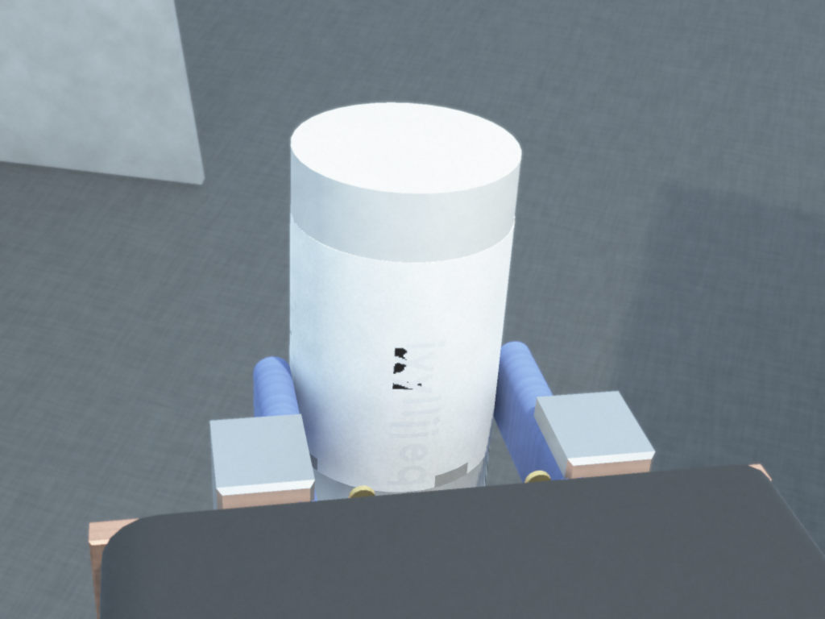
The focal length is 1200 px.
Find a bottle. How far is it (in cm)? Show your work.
Pixel: (399, 293)
Opposite edges: (290, 300), (505, 303)
Size in the image = sqrt((505 - 290)**2 + (303 - 300)**2) = 215 px
Actual size ~ 4.6 cm
Depth = focal length * actual size / size in the image = 1200 * 4.6 / 215 = 25.7 cm
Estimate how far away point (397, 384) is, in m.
0.249
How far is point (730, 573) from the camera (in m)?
0.202
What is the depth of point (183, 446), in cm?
133.9
